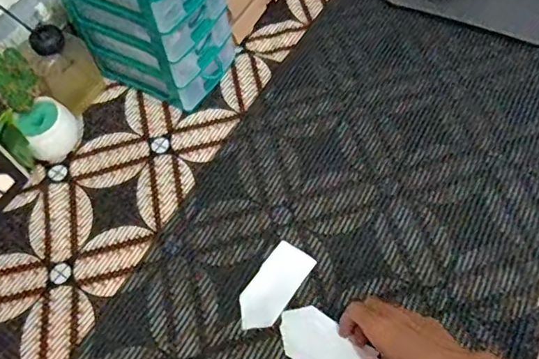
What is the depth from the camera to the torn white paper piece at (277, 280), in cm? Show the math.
Edge pixels: (299, 249), (242, 329)
True size across the line of sight ≈ 11.7 cm
Size in the image = √((299 − 242)² + (329 − 249)²) = 98 px
Focal length ≈ 510 px
Depth = focal length × true size / size in the image = 510 × 11.7 / 98 = 60.9 cm
